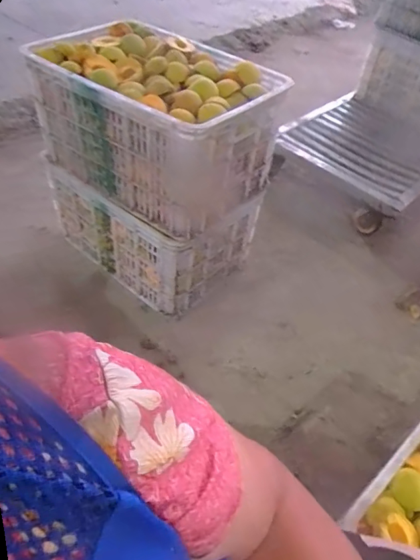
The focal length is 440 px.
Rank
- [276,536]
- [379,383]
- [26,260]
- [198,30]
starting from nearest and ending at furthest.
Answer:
[276,536]
[379,383]
[26,260]
[198,30]

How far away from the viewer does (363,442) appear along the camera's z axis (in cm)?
100.5

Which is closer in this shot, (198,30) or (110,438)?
(110,438)

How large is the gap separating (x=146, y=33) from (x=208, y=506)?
113.1 cm

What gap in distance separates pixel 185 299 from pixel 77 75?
55.9cm

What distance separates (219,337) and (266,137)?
498 millimetres

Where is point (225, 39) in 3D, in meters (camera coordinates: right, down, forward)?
(0.078, -1.241, 2.263)

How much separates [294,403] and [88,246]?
681mm

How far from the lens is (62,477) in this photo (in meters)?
0.174

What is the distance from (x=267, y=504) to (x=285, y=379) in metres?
0.736

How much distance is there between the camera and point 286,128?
1.553 metres

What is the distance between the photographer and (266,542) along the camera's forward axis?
1.137 feet

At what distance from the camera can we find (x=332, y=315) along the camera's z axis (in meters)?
1.232

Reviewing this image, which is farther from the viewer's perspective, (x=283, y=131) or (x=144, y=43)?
(x=283, y=131)

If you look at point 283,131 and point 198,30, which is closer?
point 283,131

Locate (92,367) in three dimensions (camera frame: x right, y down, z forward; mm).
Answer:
(-54, 40, 202)

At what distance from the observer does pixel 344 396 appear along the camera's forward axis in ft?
3.472

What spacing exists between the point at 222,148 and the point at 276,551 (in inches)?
27.42

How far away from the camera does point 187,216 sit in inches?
35.78

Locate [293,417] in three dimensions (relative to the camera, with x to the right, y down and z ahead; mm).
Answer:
(189, 313, 995)

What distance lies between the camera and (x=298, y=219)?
1481mm

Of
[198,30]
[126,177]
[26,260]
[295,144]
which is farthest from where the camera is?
[198,30]

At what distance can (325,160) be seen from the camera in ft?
4.689
